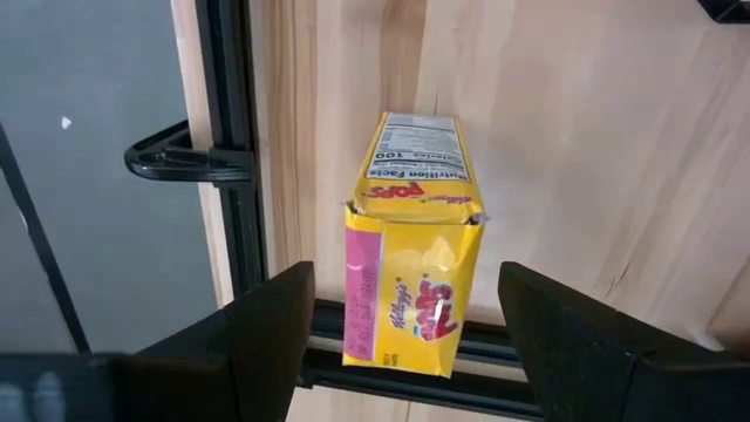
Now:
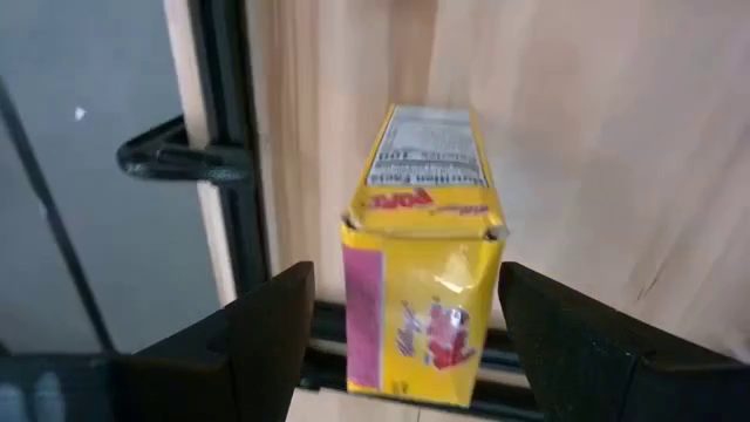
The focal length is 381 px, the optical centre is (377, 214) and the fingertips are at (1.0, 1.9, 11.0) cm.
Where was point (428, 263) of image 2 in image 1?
[419, 244]
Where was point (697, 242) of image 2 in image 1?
[660, 238]
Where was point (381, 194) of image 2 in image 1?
[379, 186]
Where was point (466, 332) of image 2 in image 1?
[450, 306]
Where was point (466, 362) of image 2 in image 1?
[450, 334]
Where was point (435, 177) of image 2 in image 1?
[425, 173]
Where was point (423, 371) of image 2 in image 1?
[412, 342]
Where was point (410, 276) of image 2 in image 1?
[403, 255]
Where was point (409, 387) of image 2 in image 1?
[399, 358]
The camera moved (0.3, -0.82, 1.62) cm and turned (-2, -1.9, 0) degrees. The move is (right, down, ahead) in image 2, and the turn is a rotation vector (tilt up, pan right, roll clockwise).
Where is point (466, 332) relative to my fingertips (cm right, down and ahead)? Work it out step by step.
In image 1: (450, 306)
Lens distortion: small
With the camera's turn undone = (450, 306) rotated by (2, 1.9, 0) degrees = (463, 293)
Shift in y = 293 - 332 = -39 px
Pixels from centre = 293 - 214 = 79 px
Depth = (focal length * move down - pixels from centre * move ahead) / shift = (381 * (-0.82) - 79 * 1.62) / (-39) = (-312.42 - 127.98) / (-39) = -440.4 / (-39) = 11.3 cm
Right of the camera = (x - centre x) * depth / focal length = (466 - 377) * 11.3 / 381 = 2.6 cm
Down from the camera = (y - centre y) * depth / focal length = (332 - 214) * 11.3 / 381 = 3.5 cm
From the fingertips = (right, down, depth) - fingertips = (2.6, 3.5, 11.3) - (1.0, 1.9, 11.0) = (1.6, 1.6, 0.3) cm
Between the fingers? maybe
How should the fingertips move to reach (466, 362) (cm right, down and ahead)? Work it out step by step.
In image 1: (450, 334)
Lens distortion: small
With the camera's turn undone = (450, 334) rotated by (2, 1.9, 0) degrees = (462, 320)
Shift in y = 320 - 362 = -42 px
Pixels from centre = 320 - 214 = 106 px
Depth = (focal length * move down - pixels from centre * move ahead) / shift = (381 * (-0.82) - 106 * 1.62) / (-42) = (-312.42 - 171.72) / (-42) = -484.14 / (-42) = 11.5 cm
Right of the camera = (x - centre x) * depth / focal length = (466 - 377) * 11.5 / 381 = 2.7 cm
Down from the camera = (y - centre y) * depth / focal length = (362 - 214) * 11.5 / 381 = 4.5 cm
From the fingertips = (right, down, depth) - fingertips = (2.7, 4.5, 11.5) - (1.0, 1.9, 11.0) = (1.7, 2.6, 0.5) cm
Between the fingers? no
